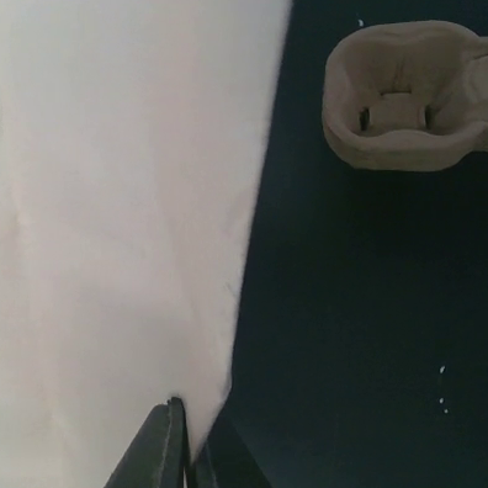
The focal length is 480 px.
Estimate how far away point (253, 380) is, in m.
0.35
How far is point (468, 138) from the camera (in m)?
0.31
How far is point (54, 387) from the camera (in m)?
0.17
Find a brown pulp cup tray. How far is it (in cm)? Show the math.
Pixel: (456, 94)
Edge pixels: (447, 22), (447, 168)
Size in the image = 168 - 22 = 146 px
Actual size ~ 10.4 cm
Distance from the camera = focal length * actual size / size in the image = 480 * 10.4 / 146 = 34.2 cm
